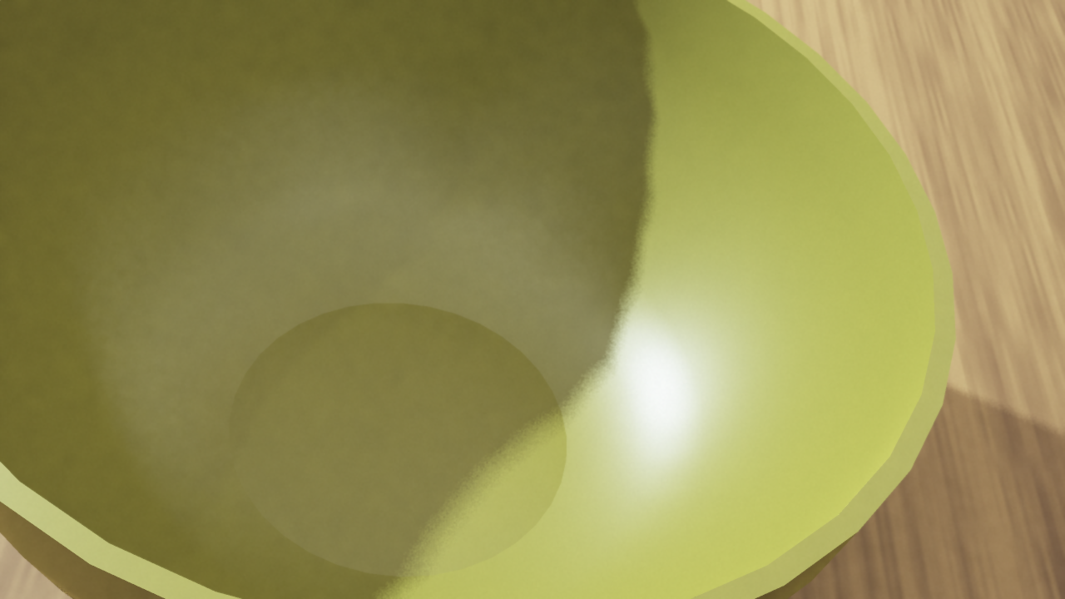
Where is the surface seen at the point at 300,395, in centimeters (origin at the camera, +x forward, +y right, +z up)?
(23.1, -4.2, -1.7)

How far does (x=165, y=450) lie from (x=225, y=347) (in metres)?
0.026

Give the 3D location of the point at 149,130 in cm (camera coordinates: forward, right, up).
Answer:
(23.0, -6.9, 3.0)

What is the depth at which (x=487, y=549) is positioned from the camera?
0.708 feet

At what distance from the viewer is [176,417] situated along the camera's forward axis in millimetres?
220

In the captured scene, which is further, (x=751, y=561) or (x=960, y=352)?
(x=960, y=352)

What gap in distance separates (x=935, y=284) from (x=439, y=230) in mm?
106

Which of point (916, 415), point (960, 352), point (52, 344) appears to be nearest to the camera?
point (916, 415)

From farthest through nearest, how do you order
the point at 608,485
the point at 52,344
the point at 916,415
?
the point at 608,485 → the point at 52,344 → the point at 916,415

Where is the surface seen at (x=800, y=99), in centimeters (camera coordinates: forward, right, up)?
(22.3, 4.7, 3.5)

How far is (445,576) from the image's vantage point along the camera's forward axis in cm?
21.1

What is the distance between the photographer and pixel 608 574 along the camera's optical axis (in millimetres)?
208

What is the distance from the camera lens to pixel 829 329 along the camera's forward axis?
0.213 metres

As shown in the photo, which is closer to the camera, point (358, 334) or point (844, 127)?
point (844, 127)

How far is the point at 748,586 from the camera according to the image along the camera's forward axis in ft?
0.478

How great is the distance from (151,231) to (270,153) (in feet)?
0.095

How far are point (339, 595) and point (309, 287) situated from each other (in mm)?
67

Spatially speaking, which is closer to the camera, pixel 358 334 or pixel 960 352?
pixel 358 334

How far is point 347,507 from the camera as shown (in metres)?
0.217

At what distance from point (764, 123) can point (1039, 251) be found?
10.6 cm

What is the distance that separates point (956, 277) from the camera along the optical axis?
0.950ft

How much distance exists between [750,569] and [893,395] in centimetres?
3.3

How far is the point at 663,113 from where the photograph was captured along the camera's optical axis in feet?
0.802
